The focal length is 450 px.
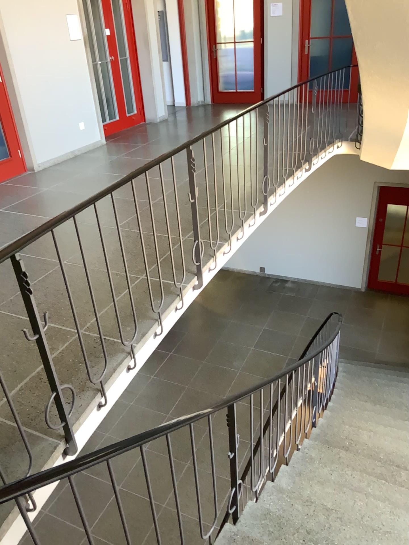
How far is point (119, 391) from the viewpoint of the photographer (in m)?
2.40

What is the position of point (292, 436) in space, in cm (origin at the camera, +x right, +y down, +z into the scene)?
(68, 131, 349)

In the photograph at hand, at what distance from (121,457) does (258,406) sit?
1.15 m

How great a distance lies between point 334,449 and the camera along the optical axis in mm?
3787

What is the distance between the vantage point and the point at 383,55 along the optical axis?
2.80 m

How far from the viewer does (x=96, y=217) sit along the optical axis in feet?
7.02

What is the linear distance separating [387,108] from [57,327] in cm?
302

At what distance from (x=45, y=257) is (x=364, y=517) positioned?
2.73 m

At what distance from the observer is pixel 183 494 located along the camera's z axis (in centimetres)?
194

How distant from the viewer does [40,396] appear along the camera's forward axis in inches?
83.5

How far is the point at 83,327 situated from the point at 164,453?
913 millimetres

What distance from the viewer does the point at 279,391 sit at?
308cm

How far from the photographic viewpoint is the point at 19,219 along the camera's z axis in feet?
13.9

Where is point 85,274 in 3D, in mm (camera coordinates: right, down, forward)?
(-490, 33, 1876)

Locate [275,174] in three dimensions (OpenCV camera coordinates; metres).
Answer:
(0.70, -0.91, 4.48)

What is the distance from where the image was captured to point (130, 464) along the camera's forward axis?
167 cm

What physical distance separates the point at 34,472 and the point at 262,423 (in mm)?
1467

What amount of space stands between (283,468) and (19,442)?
6.57 ft
